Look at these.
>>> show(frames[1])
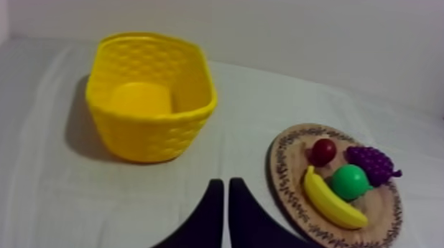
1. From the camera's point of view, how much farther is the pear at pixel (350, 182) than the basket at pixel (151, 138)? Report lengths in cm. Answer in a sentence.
The pear at pixel (350, 182) is farther from the camera than the basket at pixel (151, 138) by 8.4 centimeters.
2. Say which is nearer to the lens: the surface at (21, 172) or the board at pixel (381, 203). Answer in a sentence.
The nearer to the camera, of the surface at (21, 172) and the board at pixel (381, 203), is the surface at (21, 172).
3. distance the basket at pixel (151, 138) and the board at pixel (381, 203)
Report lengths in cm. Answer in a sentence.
Taking depth into account, the basket at pixel (151, 138) and the board at pixel (381, 203) are 48.0 centimeters apart.
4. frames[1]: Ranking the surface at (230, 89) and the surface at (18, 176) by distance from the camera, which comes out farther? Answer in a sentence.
Of the surface at (230, 89) and the surface at (18, 176), the one farther from the camera is the surface at (230, 89).
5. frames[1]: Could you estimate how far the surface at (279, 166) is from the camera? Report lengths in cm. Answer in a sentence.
From where the picture was taken, the surface at (279, 166) is about 49.8 centimeters away.
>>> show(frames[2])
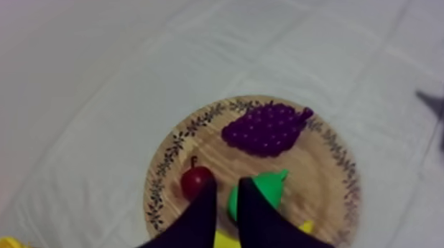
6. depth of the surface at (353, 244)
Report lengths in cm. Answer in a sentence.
The z-distance from the camera to the surface at (353, 244) is 34.2 centimeters.
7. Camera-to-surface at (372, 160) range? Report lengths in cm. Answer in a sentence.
As far as I can tell, the surface at (372, 160) is 39.8 centimeters from the camera.
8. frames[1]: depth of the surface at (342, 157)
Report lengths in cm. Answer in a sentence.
The z-distance from the camera to the surface at (342, 157) is 58.3 centimeters.
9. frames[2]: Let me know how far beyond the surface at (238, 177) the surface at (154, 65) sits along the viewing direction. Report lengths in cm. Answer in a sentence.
Relative to the camera, the surface at (154, 65) is deeper than the surface at (238, 177) by 14.8 centimeters.
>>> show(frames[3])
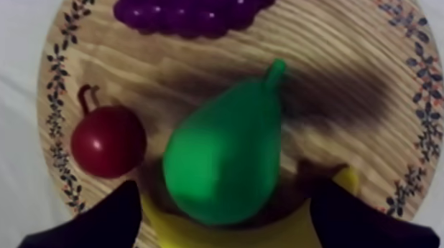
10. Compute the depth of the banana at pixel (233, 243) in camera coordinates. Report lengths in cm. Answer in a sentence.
The camera sees the banana at pixel (233, 243) at a depth of 17.6 centimeters.
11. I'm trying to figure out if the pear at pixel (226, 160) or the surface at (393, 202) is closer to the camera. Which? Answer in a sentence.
The nearer to the camera, of the pear at pixel (226, 160) and the surface at (393, 202), is the pear at pixel (226, 160).
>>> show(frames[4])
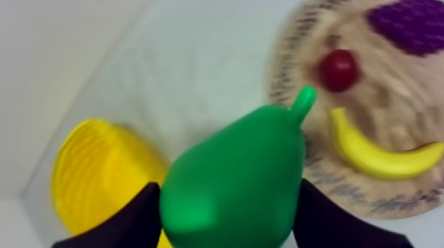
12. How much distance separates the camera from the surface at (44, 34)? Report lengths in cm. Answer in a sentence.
In camera coordinates, the surface at (44, 34) has a depth of 36.7 centimeters.
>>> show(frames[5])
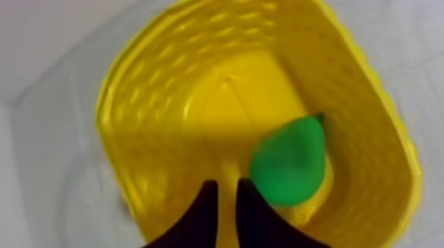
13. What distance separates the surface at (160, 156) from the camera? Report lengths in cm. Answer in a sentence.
Looking through the camera, the surface at (160, 156) is about 26.2 centimeters away.
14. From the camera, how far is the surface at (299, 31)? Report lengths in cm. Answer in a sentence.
The range from the camera to the surface at (299, 31) is 20.9 centimeters.
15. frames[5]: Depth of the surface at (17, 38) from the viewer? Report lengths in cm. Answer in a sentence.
Looking through the camera, the surface at (17, 38) is about 31.1 centimeters away.
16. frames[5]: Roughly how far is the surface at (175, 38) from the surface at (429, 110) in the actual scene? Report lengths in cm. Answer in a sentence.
Between the surface at (175, 38) and the surface at (429, 110), the distance is 26.5 centimeters.
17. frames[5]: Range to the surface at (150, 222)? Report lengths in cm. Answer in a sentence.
The range from the camera to the surface at (150, 222) is 20.5 centimeters.
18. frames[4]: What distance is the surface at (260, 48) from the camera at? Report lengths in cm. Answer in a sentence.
Looking through the camera, the surface at (260, 48) is about 38.4 centimeters away.
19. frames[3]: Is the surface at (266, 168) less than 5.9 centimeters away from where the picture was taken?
No.
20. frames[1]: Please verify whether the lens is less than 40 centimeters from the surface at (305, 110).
No.
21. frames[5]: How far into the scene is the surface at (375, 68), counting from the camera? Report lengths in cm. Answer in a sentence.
Relative to the camera, the surface at (375, 68) sits at a depth of 25.8 centimeters.
